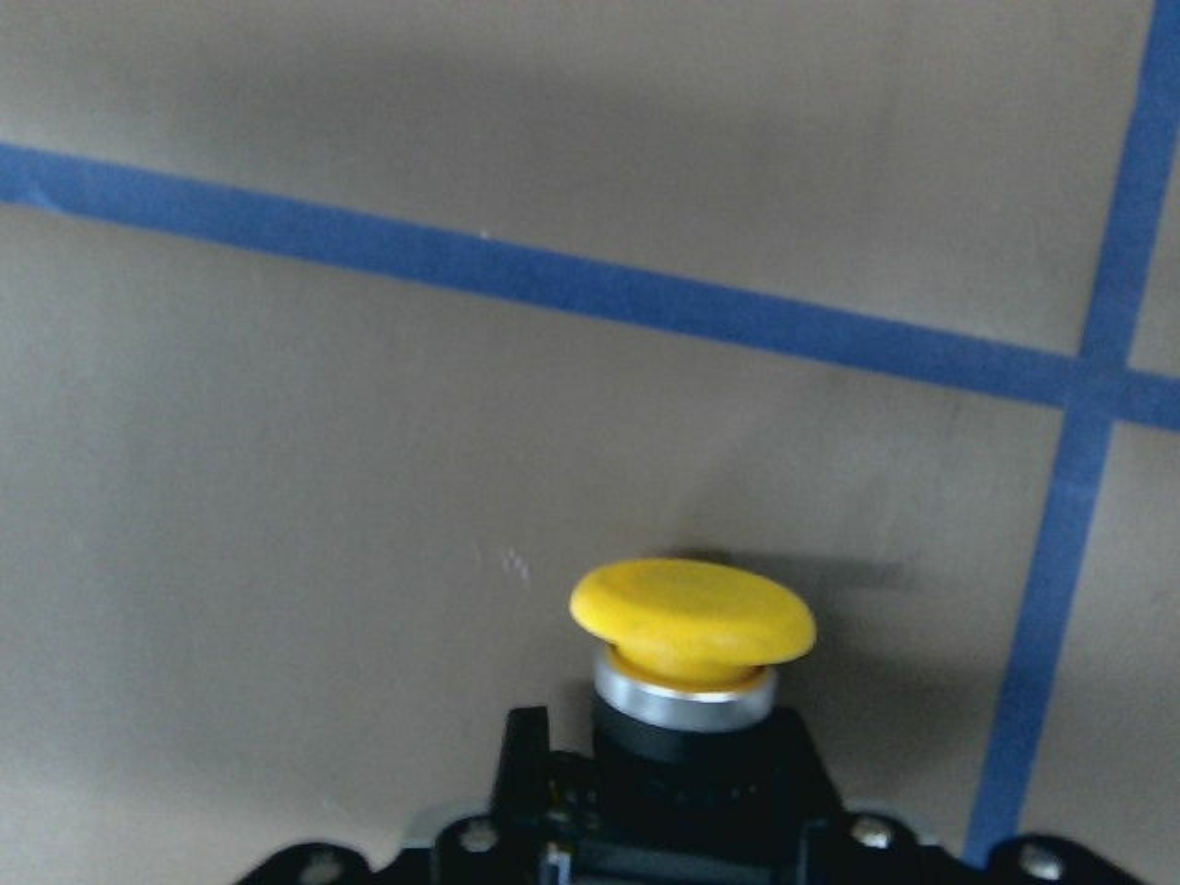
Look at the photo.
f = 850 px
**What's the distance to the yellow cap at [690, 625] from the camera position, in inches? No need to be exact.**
5 inches

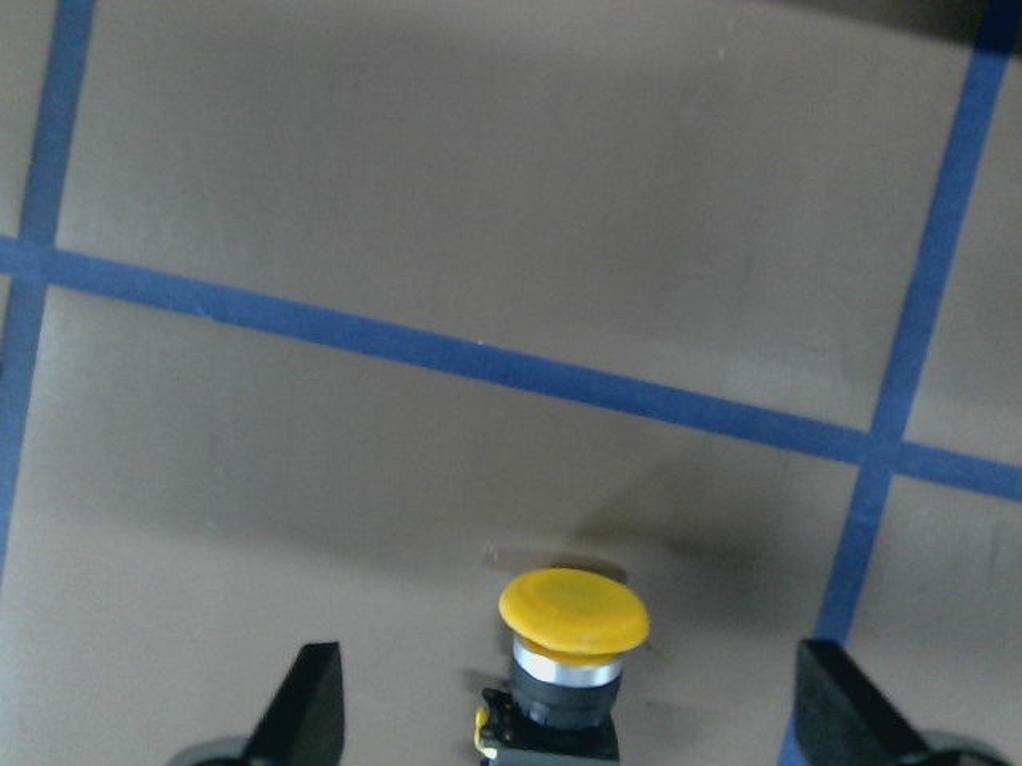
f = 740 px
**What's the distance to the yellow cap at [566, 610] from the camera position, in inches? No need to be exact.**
7 inches

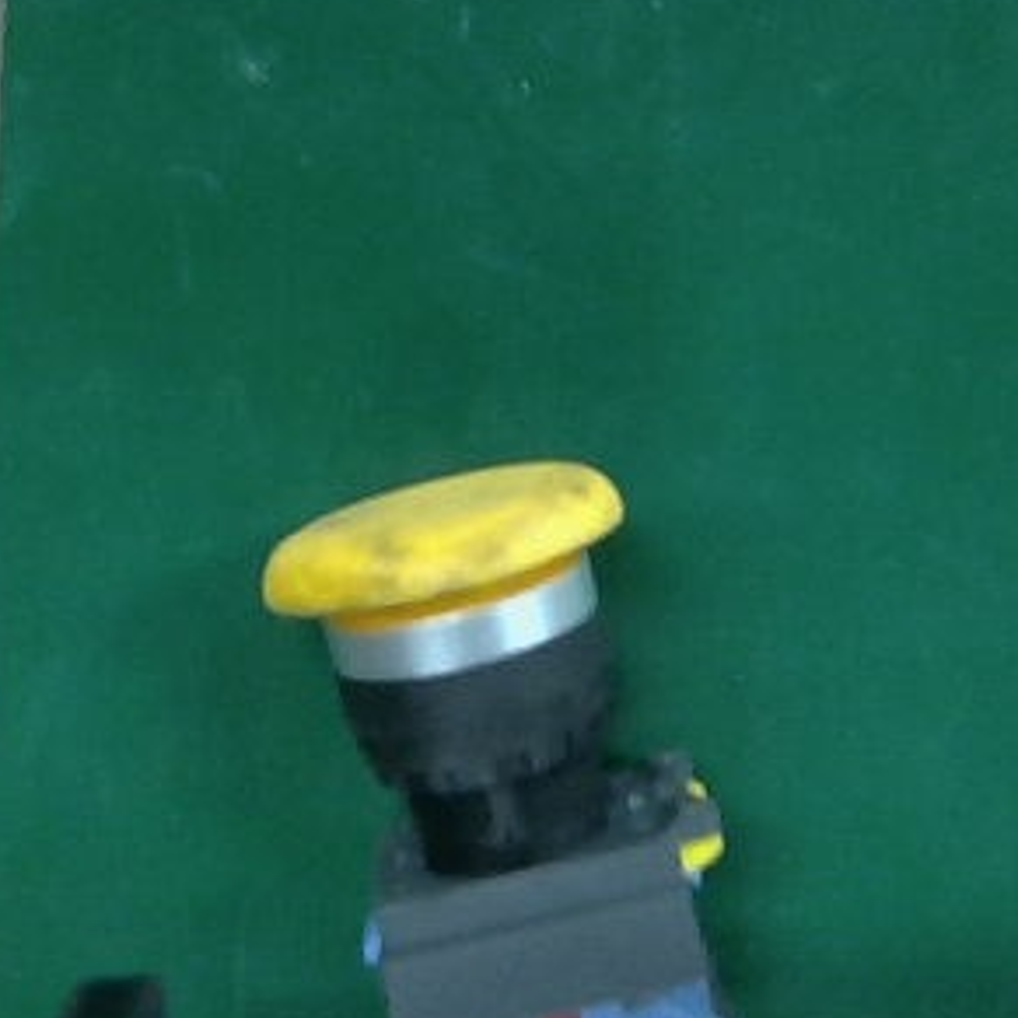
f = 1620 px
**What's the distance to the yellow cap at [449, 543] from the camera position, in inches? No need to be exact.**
6 inches

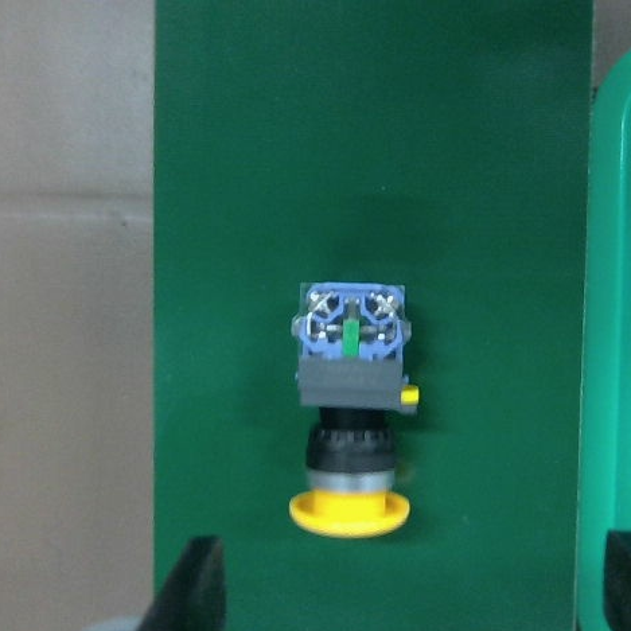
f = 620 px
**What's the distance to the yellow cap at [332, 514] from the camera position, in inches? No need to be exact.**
7 inches

